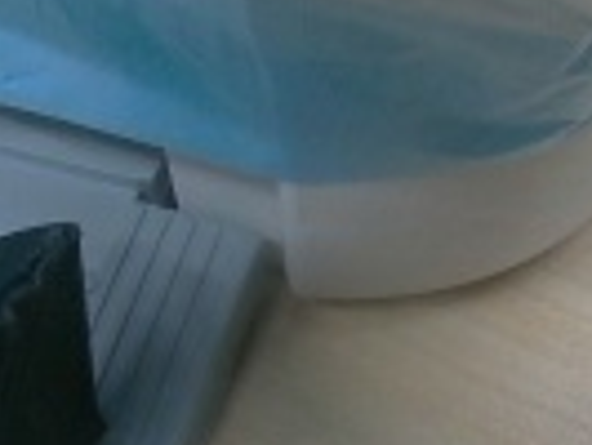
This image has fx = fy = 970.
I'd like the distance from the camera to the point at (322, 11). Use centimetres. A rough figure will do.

7 centimetres.

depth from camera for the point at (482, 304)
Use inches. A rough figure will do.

5 inches.

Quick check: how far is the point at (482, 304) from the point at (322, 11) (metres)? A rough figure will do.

0.06 metres.

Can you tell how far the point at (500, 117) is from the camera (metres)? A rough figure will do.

0.08 metres.

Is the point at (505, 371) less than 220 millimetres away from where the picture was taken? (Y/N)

Y.

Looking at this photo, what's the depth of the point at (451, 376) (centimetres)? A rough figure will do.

12 centimetres.

